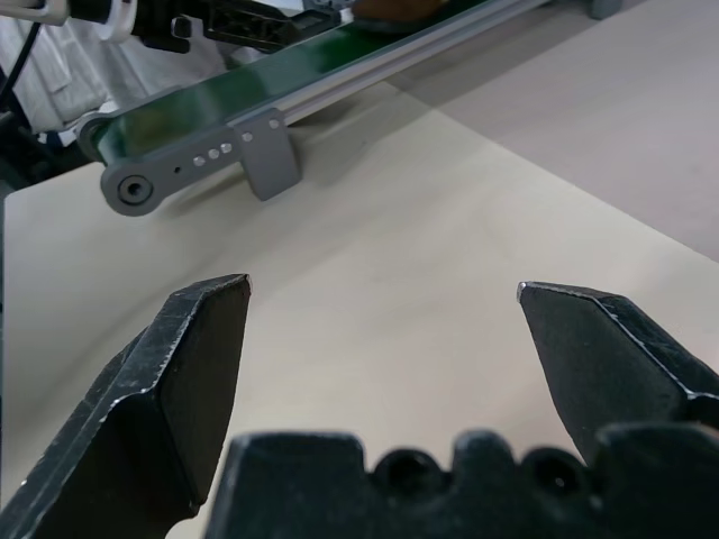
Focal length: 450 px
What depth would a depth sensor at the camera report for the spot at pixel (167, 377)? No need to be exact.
0.06m.
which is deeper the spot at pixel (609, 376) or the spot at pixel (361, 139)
The spot at pixel (361, 139).
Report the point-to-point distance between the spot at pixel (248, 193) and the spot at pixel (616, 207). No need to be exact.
0.29m.
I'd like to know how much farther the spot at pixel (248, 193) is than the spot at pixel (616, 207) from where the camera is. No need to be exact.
0.10m.
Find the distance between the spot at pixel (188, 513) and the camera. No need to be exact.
0.07m.
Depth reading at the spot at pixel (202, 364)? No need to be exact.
0.07m.
